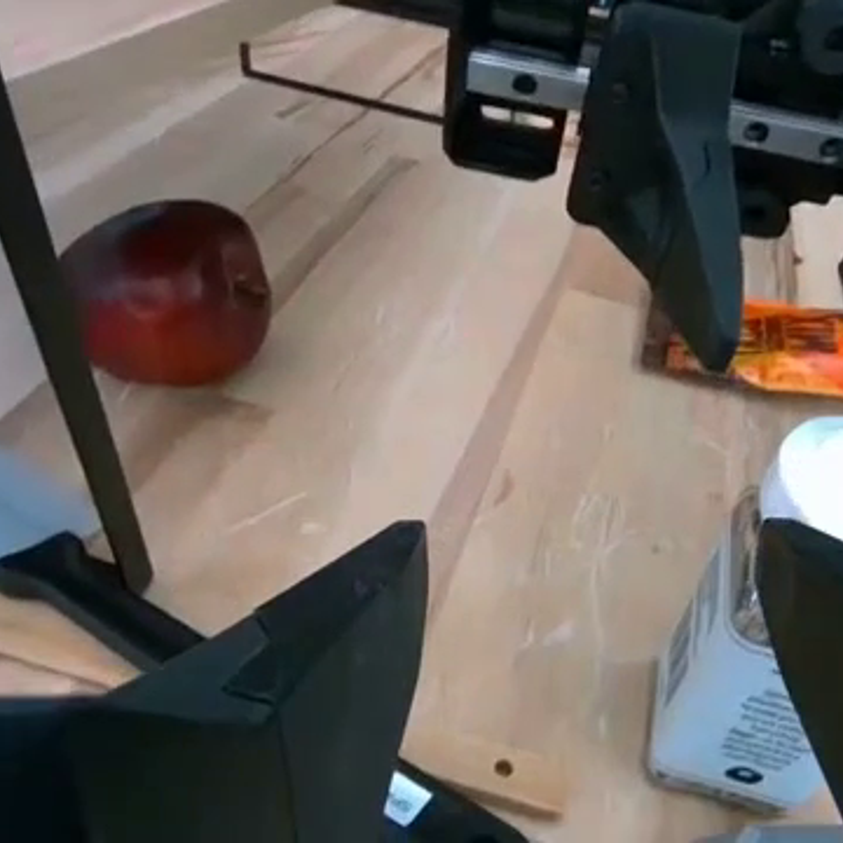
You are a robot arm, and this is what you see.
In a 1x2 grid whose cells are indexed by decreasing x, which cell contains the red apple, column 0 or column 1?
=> column 1
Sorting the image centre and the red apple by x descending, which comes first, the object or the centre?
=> the centre
